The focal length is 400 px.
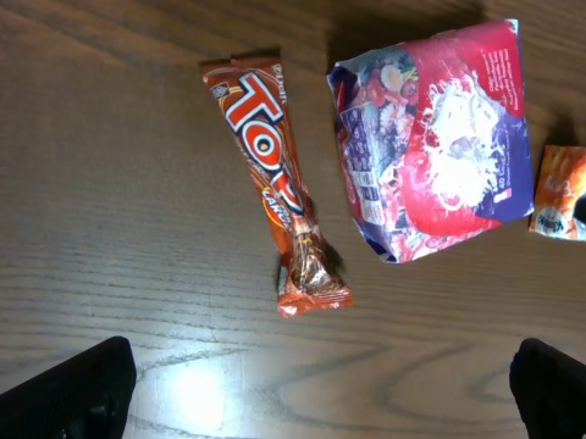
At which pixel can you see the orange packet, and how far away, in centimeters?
(573, 189), 29.5 centimeters

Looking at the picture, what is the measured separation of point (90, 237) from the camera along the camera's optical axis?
25.5 cm

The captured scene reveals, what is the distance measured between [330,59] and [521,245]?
22.9cm

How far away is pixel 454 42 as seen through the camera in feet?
0.745

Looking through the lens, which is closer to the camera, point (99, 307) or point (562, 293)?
point (99, 307)

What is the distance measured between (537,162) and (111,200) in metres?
0.331

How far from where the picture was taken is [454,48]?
0.742 ft

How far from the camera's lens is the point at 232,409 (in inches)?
11.69

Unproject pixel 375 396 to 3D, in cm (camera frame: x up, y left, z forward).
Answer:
(-14.8, -6.9, 32.4)

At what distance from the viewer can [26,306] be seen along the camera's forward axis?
0.253 m

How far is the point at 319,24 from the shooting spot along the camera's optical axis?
26.3 cm

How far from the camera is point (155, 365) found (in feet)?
0.911

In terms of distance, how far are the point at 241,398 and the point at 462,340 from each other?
0.630ft

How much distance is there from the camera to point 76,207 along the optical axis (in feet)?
0.821

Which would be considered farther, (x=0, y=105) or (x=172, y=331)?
(x=172, y=331)

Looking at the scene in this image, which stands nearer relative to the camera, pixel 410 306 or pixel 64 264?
pixel 64 264

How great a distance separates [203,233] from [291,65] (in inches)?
4.98

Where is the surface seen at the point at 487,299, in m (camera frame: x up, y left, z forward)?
(-0.070, -0.171, 0.335)
